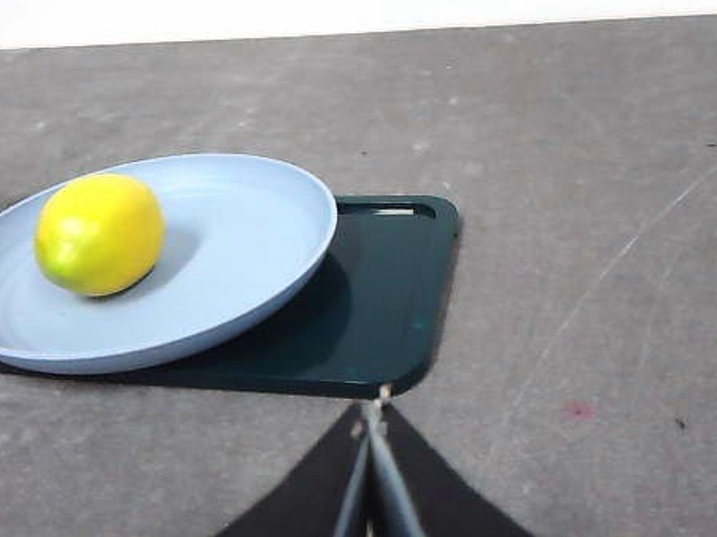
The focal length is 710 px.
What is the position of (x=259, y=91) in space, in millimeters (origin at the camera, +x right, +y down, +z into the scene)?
(-85, -154, 627)

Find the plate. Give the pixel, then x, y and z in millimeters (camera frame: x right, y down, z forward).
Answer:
(247,245), at (-60, -12, 390)

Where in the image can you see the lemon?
[97, 231]

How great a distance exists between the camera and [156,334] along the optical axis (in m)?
0.34

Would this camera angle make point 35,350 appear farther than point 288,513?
Yes

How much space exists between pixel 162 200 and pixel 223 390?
0.16 meters

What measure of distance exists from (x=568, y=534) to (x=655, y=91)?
0.40 meters

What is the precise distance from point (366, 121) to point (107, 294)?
26.1cm

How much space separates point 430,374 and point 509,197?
0.519 feet

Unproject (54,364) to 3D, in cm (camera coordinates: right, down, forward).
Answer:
(-12.7, 4.0, 30.2)

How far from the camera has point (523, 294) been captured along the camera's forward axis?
34.9cm

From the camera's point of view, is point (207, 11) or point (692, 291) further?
point (207, 11)

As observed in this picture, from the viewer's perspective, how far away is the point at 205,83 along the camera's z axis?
2.159 feet

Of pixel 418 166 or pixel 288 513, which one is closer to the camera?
pixel 288 513

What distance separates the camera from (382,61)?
659mm

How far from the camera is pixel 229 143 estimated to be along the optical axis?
53.8 cm

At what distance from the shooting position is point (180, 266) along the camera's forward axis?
0.39 metres

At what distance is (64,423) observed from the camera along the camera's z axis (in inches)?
12.18

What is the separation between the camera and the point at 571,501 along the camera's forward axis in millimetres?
249
